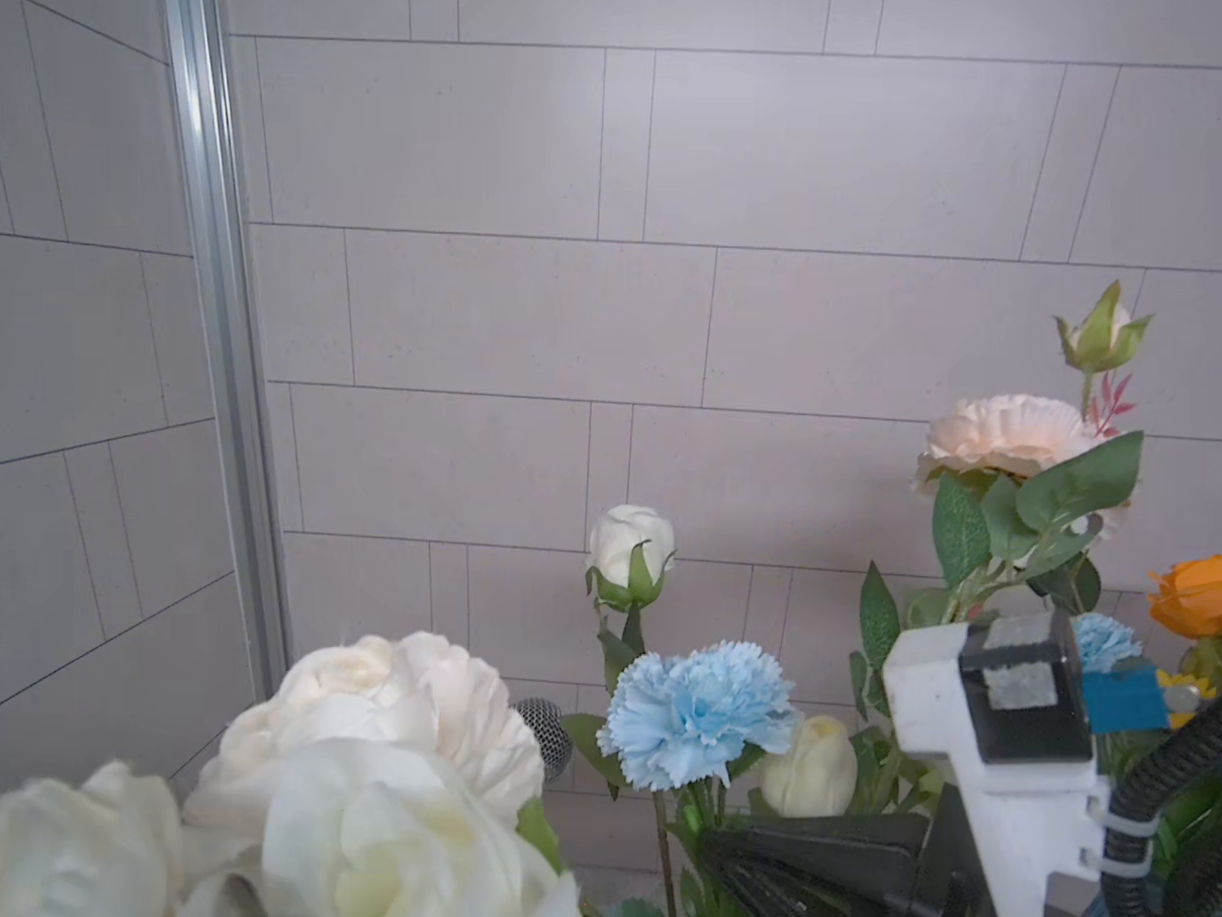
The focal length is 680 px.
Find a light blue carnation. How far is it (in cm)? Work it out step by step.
Location: (701, 703)
Edge pixels: (600, 730), (787, 701)
Size in pixels = √((787 − 600)² + (730 − 701)²) = 189 px
Physical size ≈ 6.9 cm
Distance from the camera = focal length × physical size ÷ size in pixels = 680 × 6.9 ÷ 189 = 24.8 cm
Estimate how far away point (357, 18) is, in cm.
50.7
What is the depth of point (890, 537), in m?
0.624
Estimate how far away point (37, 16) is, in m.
0.379
